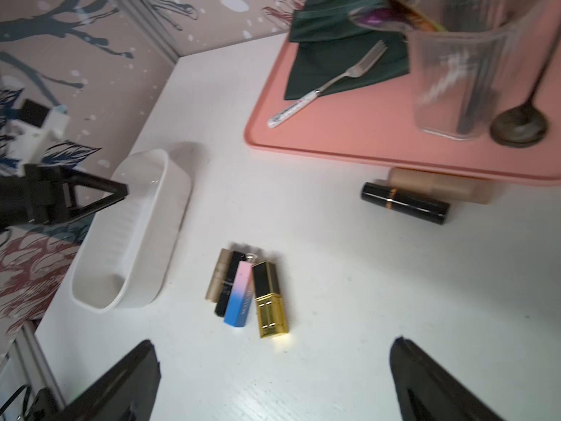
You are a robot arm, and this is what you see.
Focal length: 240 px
<question>Where does the beige tube at (443, 186) sit relative to the end effector, in its frame, along all three axes? Use a full sentence.</question>
<answer>In the end effector's own frame, reaching the beige tube at (443, 186) takes a move of 15.6 centimetres right, 0.8 centimetres up and 15.1 centimetres forward.</answer>
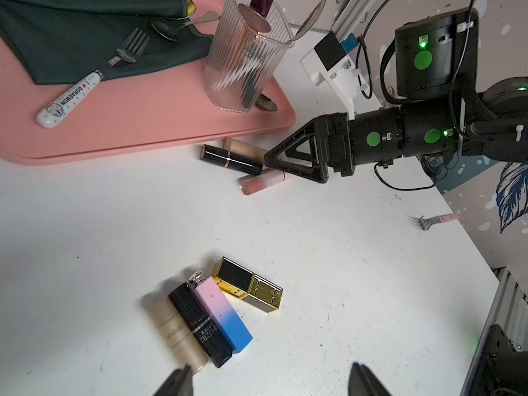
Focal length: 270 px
<question>Where does the pink tray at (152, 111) sit relative to the end effector, in its frame, along all three axes? Use a full sentence.</question>
<answer>In the end effector's own frame, reaching the pink tray takes a move of 14.3 centimetres left, 5.4 centimetres up and 28.4 centimetres forward.</answer>
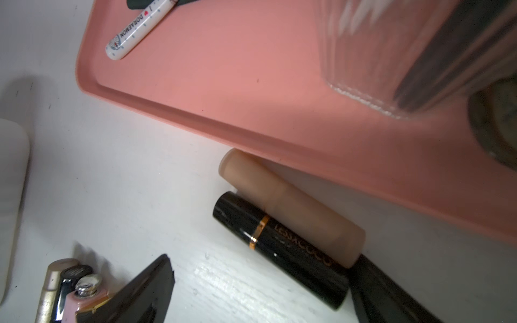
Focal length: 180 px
<question>Where does the beige tube at (316, 223) sit relative to the end effector, in its frame, along all three axes? Use a full sentence.</question>
<answer>In the end effector's own frame, reaching the beige tube at (316, 223) takes a move of 2.9 centimetres right, 1.9 centimetres up and 0.7 centimetres forward.</answer>
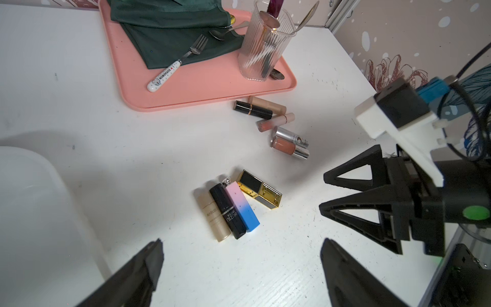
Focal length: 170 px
<question>Where does the pink tray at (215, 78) sit relative to the end effector, in its frame, along all three axes? Use a full sentence.</question>
<answer>In the end effector's own frame, reaching the pink tray takes a move of 5.6 centimetres left, 5.0 centimetres up and 32.4 centimetres forward.</answer>
